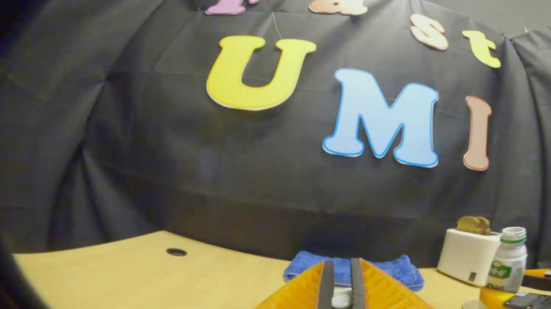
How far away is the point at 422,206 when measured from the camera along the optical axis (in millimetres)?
591

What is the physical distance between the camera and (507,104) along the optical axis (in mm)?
610

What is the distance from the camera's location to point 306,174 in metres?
0.653

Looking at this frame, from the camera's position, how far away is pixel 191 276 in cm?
44.2

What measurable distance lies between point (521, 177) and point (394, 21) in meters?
0.918

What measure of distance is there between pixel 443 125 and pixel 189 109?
0.843 m

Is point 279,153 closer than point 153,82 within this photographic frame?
Yes

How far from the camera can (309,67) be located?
2.362 ft

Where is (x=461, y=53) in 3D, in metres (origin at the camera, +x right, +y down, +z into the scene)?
(0.748, -0.518, 0.682)

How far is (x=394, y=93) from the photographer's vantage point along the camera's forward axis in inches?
26.46

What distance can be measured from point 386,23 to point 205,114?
0.792m

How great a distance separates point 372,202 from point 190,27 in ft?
3.359

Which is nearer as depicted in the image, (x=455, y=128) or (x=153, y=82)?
(x=455, y=128)

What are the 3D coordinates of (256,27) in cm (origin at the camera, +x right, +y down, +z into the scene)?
(-10.5, -54.4, 78.4)

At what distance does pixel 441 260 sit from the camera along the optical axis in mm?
527

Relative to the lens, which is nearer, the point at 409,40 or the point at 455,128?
the point at 455,128

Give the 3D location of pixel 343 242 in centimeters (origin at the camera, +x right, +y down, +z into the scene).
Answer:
(18.6, 29.0, 61.5)

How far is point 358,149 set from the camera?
0.647m

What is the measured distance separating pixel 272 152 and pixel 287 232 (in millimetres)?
265

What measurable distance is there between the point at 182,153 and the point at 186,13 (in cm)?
73.5

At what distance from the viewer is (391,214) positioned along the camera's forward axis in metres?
0.602
